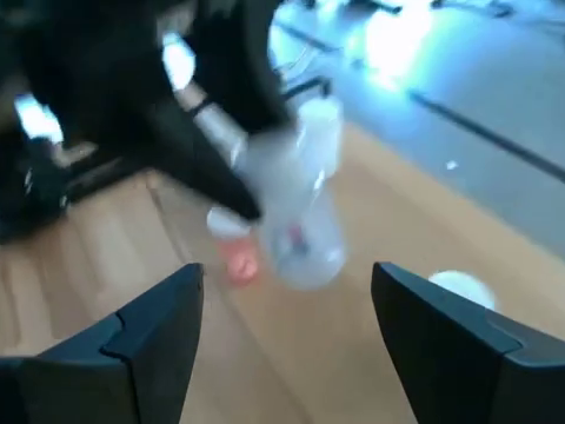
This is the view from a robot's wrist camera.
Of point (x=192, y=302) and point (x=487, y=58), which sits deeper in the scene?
I think point (x=487, y=58).

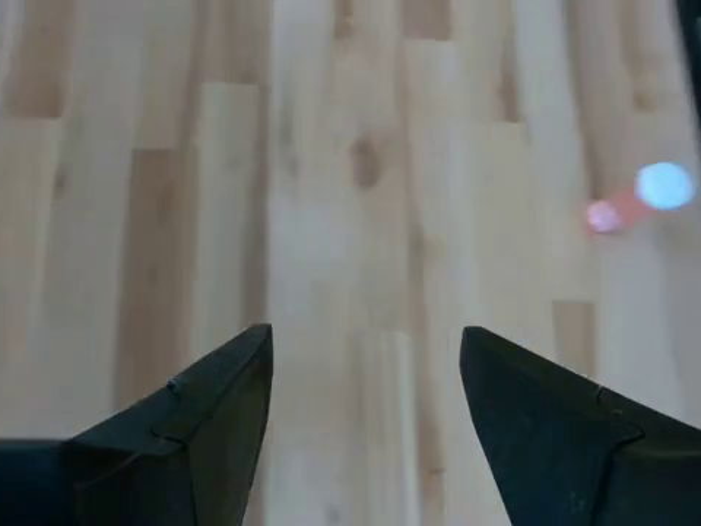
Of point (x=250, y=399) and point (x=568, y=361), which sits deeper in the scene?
I think point (x=568, y=361).

